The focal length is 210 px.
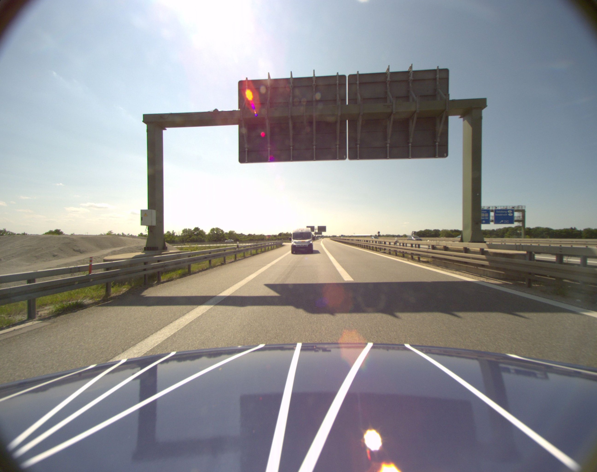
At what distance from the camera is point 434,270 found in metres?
9.62

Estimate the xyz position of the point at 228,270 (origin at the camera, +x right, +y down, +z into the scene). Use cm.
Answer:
(-376, 167, 1102)

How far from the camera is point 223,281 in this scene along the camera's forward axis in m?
8.11

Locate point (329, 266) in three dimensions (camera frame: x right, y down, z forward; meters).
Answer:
(1.63, 1.52, 11.42)

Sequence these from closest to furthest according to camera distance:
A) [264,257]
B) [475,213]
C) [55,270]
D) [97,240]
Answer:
[475,213]
[264,257]
[55,270]
[97,240]

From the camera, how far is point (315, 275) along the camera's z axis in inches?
354

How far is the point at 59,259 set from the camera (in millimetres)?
37966

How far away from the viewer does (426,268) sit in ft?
32.7

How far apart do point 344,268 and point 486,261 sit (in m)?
5.31

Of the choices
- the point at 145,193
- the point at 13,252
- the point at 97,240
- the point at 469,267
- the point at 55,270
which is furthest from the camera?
the point at 97,240

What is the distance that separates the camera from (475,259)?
740cm

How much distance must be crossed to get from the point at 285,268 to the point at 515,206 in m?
77.9

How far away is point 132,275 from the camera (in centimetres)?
665

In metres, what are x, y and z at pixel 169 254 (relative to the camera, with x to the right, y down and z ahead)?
(-6.63, 0.80, 10.66)

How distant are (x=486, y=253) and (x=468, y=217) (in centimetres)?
208

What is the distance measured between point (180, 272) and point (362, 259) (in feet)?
35.6

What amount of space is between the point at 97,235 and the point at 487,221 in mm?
102837

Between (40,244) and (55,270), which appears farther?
(40,244)

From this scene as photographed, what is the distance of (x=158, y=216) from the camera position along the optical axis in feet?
33.3

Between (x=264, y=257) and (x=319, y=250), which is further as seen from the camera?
(x=319, y=250)

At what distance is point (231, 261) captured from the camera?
51.3ft

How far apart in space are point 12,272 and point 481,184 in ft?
172

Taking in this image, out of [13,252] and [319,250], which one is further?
[13,252]
